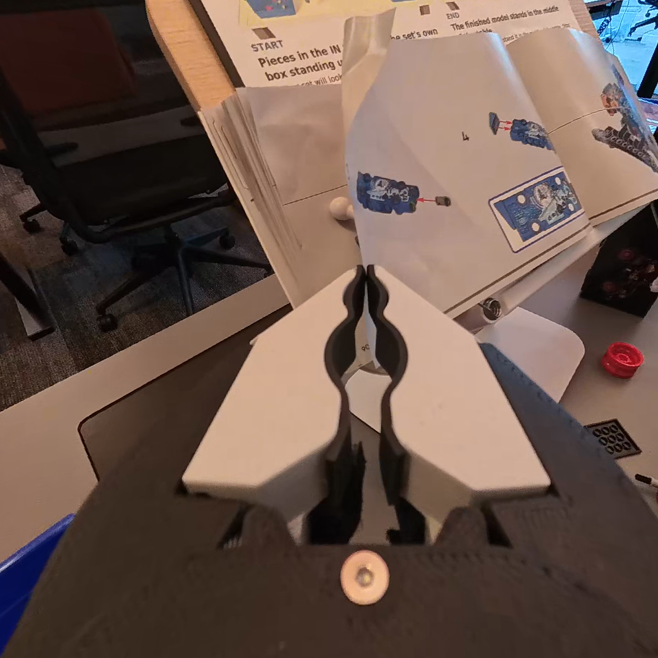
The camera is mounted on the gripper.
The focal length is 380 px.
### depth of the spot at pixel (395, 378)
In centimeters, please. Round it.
10 cm

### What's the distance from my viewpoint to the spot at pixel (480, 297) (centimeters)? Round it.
17 cm

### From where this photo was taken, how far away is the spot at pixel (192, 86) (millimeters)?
165 mm

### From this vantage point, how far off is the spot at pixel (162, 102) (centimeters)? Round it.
106 cm

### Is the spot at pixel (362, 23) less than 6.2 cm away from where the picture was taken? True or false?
false

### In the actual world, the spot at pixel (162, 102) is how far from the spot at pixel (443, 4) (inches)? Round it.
42 in

